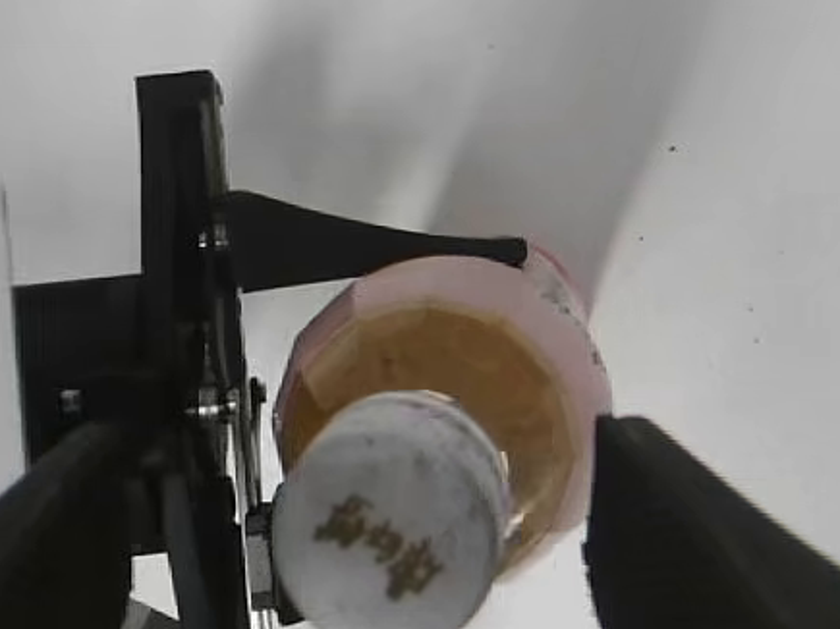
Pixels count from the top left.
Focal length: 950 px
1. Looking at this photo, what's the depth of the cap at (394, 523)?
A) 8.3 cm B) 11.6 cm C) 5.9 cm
B
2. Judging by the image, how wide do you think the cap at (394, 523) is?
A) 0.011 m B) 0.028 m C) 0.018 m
B
